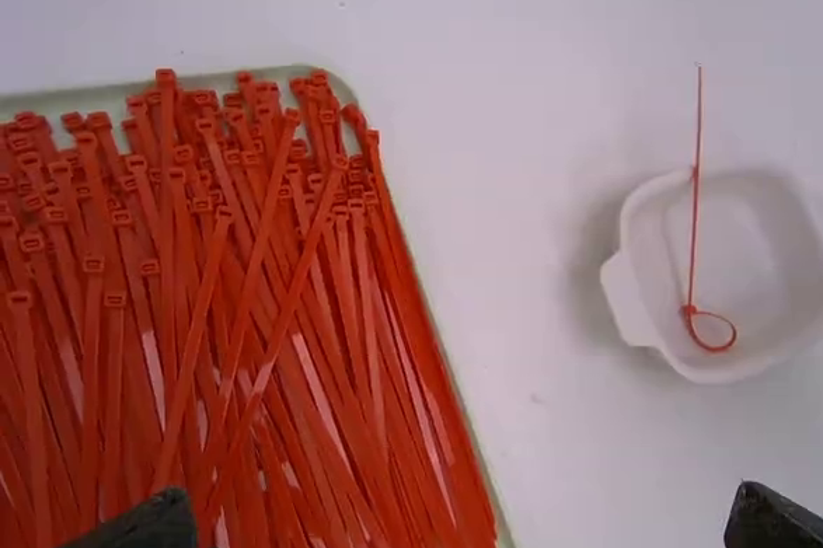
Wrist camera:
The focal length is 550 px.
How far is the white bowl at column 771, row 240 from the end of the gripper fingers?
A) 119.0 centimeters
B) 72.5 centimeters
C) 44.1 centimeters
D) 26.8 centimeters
C) 44.1 centimeters
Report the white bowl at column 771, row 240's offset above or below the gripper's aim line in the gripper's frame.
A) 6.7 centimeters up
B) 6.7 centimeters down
B) 6.7 centimeters down
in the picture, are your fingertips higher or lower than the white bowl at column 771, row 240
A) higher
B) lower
B) lower
